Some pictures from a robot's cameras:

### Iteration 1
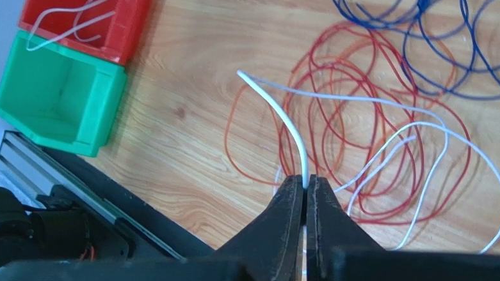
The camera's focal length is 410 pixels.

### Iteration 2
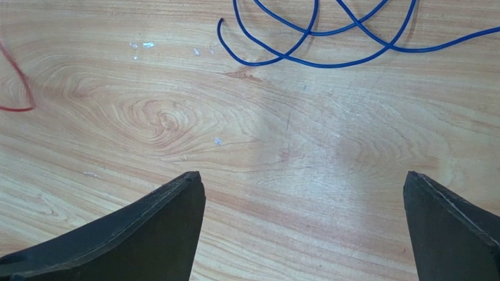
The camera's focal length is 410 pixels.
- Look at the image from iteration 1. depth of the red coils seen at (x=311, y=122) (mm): 376
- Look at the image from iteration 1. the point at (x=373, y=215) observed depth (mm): 328

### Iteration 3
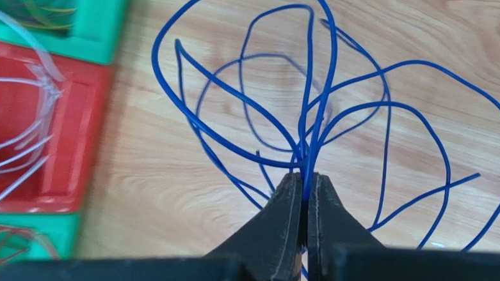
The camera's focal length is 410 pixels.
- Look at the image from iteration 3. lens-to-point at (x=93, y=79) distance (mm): 323
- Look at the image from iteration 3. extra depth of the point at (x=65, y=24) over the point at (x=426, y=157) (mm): 83
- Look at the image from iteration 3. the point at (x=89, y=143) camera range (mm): 340
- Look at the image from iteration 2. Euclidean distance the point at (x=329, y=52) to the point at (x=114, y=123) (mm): 158
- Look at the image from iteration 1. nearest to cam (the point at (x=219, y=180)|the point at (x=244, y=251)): point at (x=244, y=251)
